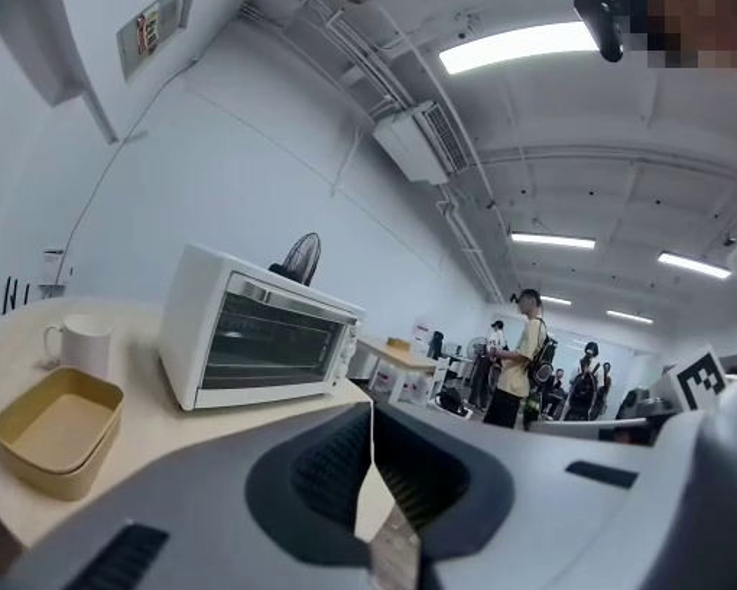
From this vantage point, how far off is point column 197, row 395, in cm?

Somewhere near 27 cm.

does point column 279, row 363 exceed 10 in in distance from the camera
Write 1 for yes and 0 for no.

1

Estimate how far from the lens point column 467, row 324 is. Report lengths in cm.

Approximately 510 cm.

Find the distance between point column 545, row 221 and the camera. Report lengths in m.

Maybe 3.05 m.

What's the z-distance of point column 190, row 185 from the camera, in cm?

122 cm from the camera.

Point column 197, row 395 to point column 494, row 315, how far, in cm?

approx 593 cm

